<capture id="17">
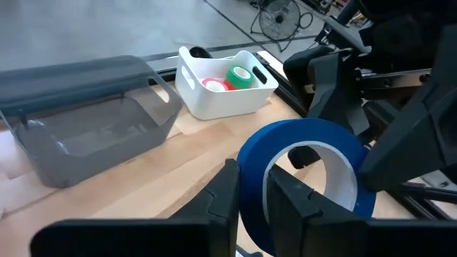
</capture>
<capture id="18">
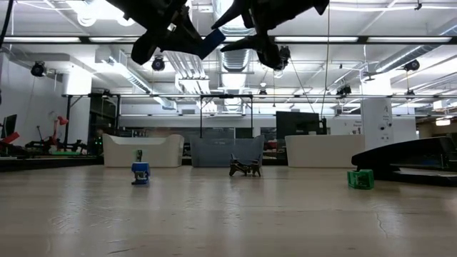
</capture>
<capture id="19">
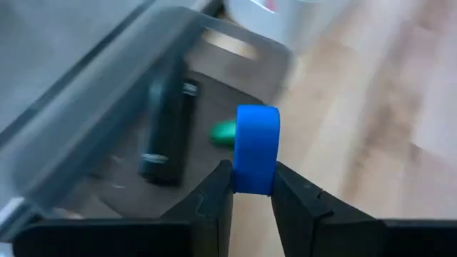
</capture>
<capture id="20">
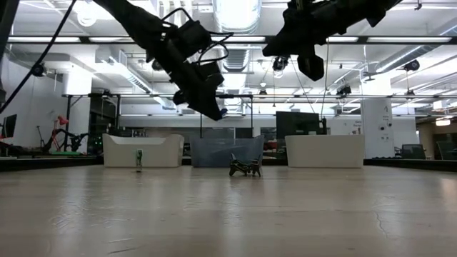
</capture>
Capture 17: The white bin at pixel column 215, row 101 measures 23.6 cm across.
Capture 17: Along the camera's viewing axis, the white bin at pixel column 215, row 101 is 46.2 cm out.
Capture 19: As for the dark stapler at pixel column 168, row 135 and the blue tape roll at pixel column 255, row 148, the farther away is the dark stapler.
